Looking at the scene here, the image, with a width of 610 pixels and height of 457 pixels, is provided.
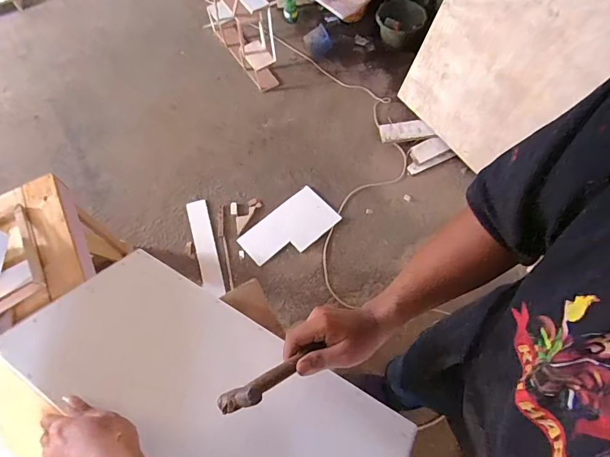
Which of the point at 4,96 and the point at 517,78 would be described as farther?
the point at 4,96

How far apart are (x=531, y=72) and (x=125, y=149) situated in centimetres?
158.2

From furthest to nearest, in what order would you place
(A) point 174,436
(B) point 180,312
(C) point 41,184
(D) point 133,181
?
1. (D) point 133,181
2. (C) point 41,184
3. (B) point 180,312
4. (A) point 174,436

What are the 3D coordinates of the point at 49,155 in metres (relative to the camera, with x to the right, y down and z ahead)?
(-1.251, -0.355, 1.818)

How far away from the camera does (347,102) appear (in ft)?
5.961

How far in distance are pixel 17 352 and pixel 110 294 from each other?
0.431 feet

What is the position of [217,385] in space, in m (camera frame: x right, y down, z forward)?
(-0.117, 0.208, 0.500)

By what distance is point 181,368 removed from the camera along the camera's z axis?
50.4 centimetres

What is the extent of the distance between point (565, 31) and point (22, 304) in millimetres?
1616

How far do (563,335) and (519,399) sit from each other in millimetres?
82

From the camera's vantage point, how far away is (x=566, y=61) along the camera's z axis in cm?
109.0

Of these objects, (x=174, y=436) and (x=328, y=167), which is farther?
(x=328, y=167)

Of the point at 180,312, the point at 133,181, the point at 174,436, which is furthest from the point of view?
the point at 133,181

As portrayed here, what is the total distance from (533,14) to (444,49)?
0.354 meters

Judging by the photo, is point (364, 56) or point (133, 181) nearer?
point (133, 181)

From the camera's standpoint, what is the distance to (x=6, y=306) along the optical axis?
0.904 metres

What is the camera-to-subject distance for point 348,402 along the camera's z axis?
51.4 cm

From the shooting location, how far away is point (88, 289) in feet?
1.811

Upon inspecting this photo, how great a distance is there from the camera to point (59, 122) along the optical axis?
1.862m

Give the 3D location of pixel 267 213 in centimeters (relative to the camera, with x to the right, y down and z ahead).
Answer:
(-16.8, -6.8, 168.3)

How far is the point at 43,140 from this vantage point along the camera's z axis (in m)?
1.823

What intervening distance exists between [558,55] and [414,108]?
0.656m

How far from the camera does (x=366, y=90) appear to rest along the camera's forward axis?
1835 millimetres
